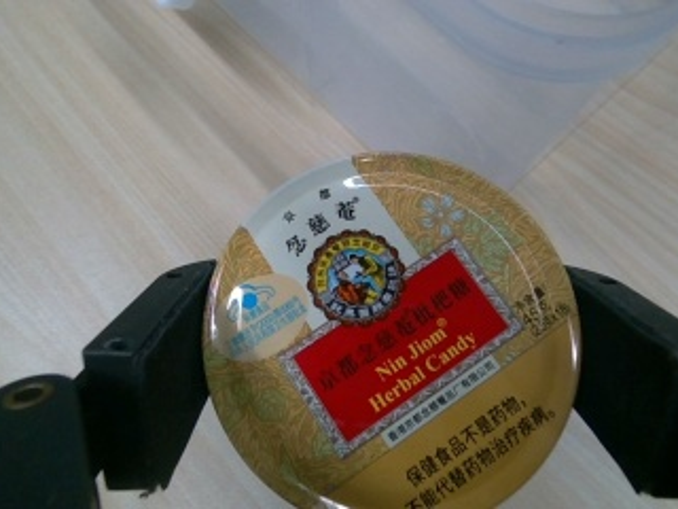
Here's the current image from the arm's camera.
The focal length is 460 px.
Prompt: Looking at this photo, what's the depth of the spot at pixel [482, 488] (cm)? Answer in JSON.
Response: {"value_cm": 6.7}

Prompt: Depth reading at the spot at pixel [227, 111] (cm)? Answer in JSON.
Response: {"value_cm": 20.8}

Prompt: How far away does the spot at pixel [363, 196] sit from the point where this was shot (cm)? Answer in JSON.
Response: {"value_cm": 7.6}

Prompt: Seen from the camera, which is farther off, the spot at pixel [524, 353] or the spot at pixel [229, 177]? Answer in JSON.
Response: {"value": "spot at pixel [229, 177]"}

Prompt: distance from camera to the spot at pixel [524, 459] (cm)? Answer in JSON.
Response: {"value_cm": 6.8}

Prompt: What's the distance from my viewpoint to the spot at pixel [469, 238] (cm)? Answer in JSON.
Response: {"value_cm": 7.4}

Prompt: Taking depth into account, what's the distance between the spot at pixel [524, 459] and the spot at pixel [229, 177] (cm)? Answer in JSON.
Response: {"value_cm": 16.3}

